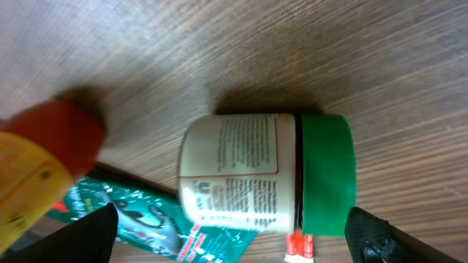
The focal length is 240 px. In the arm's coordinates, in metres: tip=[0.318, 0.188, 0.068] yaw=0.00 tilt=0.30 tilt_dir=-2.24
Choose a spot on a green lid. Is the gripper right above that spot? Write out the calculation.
Green lid: at (329, 197)
Where the gripper would land: (242, 166)
Offset right in the picture ≈ 0.044 m
Offset up in the picture ≈ -0.010 m
Picture right, in the arm's axes = (cos(yaw), sin(yaw)) = (cos(0.00), sin(0.00)) = (1.000, 0.000)
Picture up, in the arm's axes = (-sin(yaw), cos(yaw)) = (0.000, 1.000)
Move = offset right × picture right + offset up × picture up = 0.044 × (1.000, 0.000) + (-0.010) × (0.000, 1.000) = (0.044, -0.010) m
Target = tip + move = (0.318, 0.188) + (0.044, -0.010) = (0.362, 0.178) m
Distance to move = √(0.044² + (-0.010)²) = 0.045 m
Lined up (within 0.02 m)? 0.045 ≥ 0.02, so no
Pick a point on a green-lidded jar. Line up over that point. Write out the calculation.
Green-lidded jar: at (267, 165)
Where the gripper would land: (242, 166)
Offset right in the picture ≈ 0.012 m
Offset up in the picture ≈ 0.001 m
Picture right, in the arm's axes = (cos(yaw), sin(yaw)) = (cos(0.00), sin(0.00)) = (1.000, 0.000)
Picture up, in the arm's axes = (-sin(yaw), cos(yaw)) = (0.000, 1.000)
Move = offset right × picture right + offset up × picture up = 0.012 × (1.000, 0.000) + 0.001 × (0.000, 1.000) = (0.012, 0.001) m
Target = tip + move = (0.318, 0.188) + (0.012, 0.001) = (0.330, 0.189) m
Distance to move = √(0.012² + 0.001²) = 0.012 m
Lined up before moving (within 0.02 m)? 0.012 < 0.02, so yes
